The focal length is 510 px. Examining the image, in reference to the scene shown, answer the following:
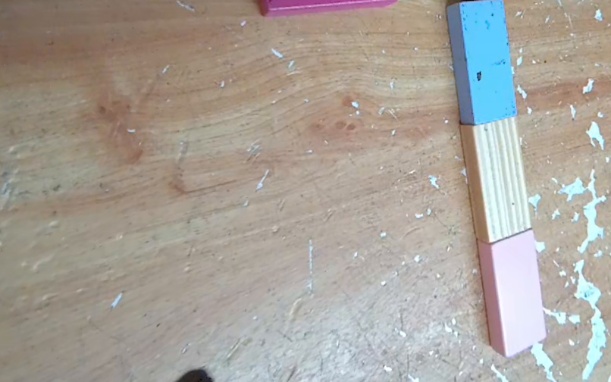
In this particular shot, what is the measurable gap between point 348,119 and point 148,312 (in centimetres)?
10.9

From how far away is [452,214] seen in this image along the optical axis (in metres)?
0.267

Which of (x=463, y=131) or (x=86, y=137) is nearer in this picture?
(x=86, y=137)

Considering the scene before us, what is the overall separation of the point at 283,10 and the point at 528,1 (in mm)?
145

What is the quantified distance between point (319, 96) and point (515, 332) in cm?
15.9

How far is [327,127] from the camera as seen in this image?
246 millimetres

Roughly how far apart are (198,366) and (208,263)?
0.130 feet

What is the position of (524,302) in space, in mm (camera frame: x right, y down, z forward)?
(121, 59, 271)

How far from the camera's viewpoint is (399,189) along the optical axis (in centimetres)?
25.8

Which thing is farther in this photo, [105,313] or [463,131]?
[463,131]

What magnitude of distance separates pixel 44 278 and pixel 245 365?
83 millimetres

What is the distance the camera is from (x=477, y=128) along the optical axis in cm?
25.1

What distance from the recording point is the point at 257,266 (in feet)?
0.810

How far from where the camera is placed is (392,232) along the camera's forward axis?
26.1 centimetres

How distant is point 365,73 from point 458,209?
8.6 centimetres

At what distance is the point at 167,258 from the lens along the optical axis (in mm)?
238

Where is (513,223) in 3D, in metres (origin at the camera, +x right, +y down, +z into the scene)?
(0.112, 0.018, 0.264)

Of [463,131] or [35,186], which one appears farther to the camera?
[463,131]

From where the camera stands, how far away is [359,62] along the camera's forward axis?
0.805 ft

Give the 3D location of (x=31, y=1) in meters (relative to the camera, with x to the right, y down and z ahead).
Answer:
(-0.094, -0.066, 0.214)

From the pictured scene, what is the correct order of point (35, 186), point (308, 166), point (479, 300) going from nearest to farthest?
point (35, 186) < point (308, 166) < point (479, 300)

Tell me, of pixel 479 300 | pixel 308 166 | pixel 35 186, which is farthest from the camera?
pixel 479 300

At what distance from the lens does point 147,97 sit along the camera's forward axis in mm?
227
